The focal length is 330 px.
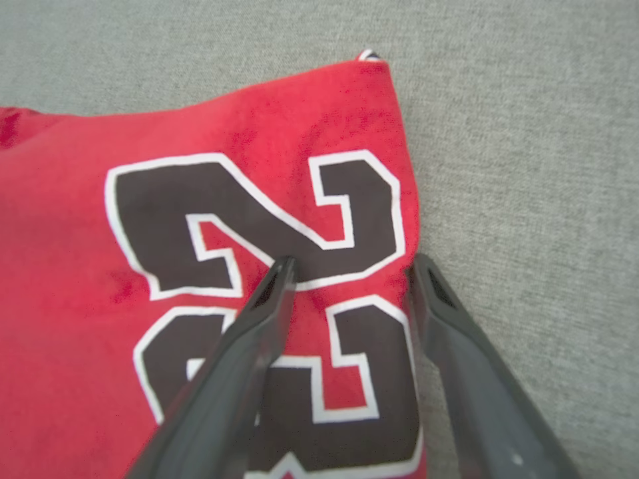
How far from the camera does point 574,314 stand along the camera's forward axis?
0.287 ft

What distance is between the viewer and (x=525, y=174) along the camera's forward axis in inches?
3.94

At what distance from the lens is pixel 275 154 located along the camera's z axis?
102 mm

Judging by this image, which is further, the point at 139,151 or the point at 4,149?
the point at 4,149

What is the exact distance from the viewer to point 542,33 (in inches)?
4.36

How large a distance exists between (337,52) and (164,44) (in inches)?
4.02

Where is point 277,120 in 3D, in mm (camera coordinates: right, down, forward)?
(-13, -37, 102)

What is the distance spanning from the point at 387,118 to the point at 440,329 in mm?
63

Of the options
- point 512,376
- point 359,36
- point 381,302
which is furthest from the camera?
point 359,36

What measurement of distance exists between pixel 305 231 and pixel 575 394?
0.09 meters

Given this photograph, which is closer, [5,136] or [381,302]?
[381,302]

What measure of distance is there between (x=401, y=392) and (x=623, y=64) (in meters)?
0.13

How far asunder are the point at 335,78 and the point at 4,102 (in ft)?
0.83

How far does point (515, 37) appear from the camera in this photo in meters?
0.11

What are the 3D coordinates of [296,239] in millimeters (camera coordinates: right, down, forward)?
(-7, 0, 104)

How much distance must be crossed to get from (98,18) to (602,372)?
30.8 cm

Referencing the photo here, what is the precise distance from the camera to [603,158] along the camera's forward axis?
9.4cm

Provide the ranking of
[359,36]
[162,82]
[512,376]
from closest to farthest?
1. [512,376]
2. [359,36]
3. [162,82]

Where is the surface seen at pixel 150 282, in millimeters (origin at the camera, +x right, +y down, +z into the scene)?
(-56, 14, 112)

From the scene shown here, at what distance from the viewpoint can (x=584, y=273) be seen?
8.9 cm

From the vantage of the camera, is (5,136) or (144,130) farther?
(5,136)

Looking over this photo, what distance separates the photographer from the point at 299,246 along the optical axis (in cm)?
10.4

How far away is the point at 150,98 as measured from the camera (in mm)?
168
